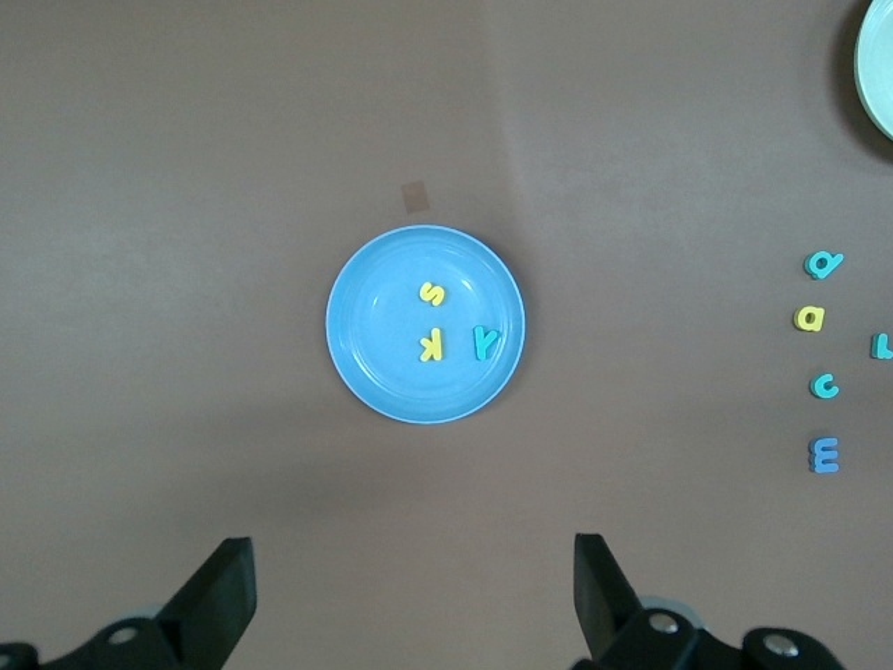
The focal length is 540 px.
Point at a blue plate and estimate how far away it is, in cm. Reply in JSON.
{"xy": [391, 377], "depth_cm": 56.2}
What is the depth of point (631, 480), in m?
0.569
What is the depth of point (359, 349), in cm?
55.5
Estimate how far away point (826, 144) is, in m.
0.530
